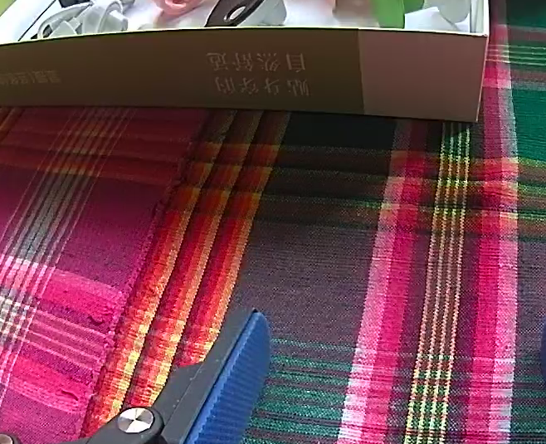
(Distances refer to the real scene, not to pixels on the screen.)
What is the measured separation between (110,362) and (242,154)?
0.078m

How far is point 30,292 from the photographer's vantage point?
0.155m

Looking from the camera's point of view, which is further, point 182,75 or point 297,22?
point 297,22

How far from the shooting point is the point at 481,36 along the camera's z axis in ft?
0.414

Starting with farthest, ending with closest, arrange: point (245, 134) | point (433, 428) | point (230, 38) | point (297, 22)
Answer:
point (297, 22), point (245, 134), point (230, 38), point (433, 428)

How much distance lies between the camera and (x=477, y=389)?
0.359 feet

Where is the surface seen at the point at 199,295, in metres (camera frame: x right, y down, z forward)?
(-0.021, 0.020, 0.141)

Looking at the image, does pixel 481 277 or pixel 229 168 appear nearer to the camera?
pixel 481 277

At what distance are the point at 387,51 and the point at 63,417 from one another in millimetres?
140

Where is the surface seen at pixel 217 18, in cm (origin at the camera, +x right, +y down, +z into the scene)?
(-2.5, -8.0, 19.5)

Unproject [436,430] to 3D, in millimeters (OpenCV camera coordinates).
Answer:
(35, 49, 107)

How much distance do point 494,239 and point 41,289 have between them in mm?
140

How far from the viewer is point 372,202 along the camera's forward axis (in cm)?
14.6

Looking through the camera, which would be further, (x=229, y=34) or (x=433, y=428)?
(x=229, y=34)

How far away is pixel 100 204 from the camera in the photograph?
6.65 inches

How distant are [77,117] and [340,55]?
116mm

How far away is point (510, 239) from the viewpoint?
5.09 inches

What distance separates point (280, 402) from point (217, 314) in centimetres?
3.0

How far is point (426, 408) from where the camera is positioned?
0.362 ft

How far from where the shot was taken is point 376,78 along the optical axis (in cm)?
15.0

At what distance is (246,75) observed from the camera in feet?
0.534

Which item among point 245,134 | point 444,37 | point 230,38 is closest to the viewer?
point 444,37

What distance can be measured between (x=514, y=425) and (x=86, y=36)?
0.177m
